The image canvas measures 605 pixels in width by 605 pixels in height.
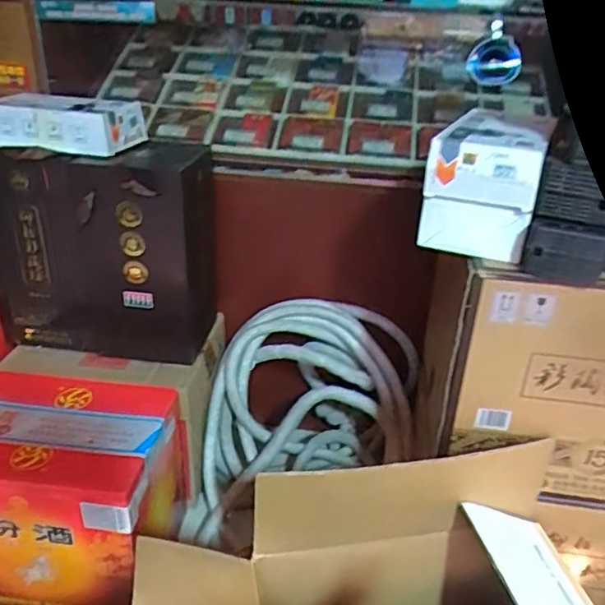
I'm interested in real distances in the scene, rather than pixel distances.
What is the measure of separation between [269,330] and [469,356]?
49.2cm

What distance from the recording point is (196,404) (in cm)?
107.1

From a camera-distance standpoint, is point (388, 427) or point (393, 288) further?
point (393, 288)

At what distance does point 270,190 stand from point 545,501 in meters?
0.702

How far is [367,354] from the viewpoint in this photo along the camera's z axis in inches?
44.38

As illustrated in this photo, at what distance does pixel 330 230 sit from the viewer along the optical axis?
3.915 ft

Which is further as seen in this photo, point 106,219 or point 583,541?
point 106,219

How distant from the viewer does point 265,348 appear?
3.629 feet

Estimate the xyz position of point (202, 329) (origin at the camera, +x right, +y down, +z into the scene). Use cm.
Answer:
(-18.7, 5.0, 109.7)

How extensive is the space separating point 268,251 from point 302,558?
2.309 ft

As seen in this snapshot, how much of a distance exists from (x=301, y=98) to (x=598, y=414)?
2.499 feet

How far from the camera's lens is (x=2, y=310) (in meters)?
1.080

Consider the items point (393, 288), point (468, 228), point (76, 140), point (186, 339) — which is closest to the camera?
point (468, 228)

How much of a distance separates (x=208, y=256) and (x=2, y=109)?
1.312ft

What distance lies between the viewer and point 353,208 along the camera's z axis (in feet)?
3.698

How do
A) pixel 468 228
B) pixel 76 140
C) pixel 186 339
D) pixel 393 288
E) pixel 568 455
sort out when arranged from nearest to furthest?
pixel 468 228 → pixel 568 455 → pixel 76 140 → pixel 186 339 → pixel 393 288

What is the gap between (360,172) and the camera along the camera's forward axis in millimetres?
1073

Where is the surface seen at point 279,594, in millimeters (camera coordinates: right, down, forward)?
(-29, 372, 748)

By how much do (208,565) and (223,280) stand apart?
2.552 feet

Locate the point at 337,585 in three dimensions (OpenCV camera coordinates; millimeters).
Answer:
(45, 365, 757)

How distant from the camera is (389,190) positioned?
42.57 inches

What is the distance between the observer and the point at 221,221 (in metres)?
1.207

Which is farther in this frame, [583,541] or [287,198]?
[287,198]
